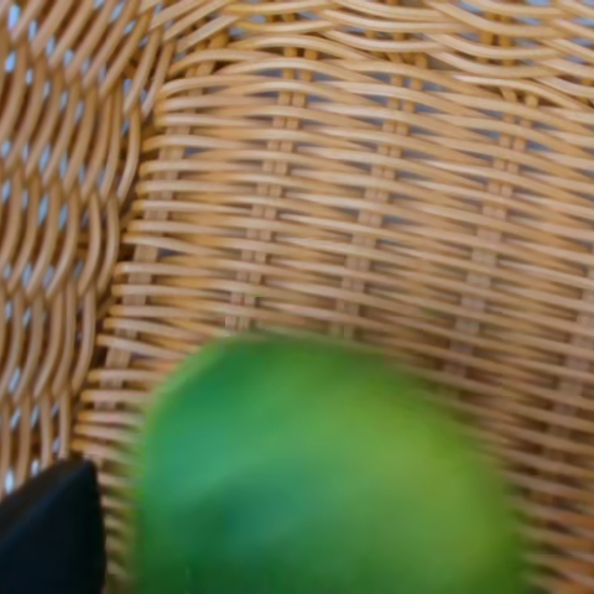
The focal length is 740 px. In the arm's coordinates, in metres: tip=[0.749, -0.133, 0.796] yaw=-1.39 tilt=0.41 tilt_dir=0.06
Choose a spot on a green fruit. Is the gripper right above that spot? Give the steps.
Green fruit: at (321, 475)
Spot straight below the gripper: (371, 494)
Offset right in the picture: about -0.008 m
Offset up in the picture: about 0.007 m
Picture right, in the arm's axes = (cos(yaw), sin(yaw)) = (cos(-1.39), sin(-1.39)) = (0.180, -0.984)
Picture up, in the arm's axes = (-sin(yaw), cos(yaw)) = (0.984, 0.180)
Move = offset right * picture right + offset up * picture up = -0.008 * (0.180, -0.984) + 0.007 * (0.984, 0.180) = (0.005, 0.009) m
New position = tip + move = (0.749, -0.133) + (0.005, 0.009) = (0.754, -0.124) m
Length of the move = sqrt(0.005^2 + 0.009^2) = 0.010 m
Lined up (within 0.02 m)? 0.010 < 0.02, so yes
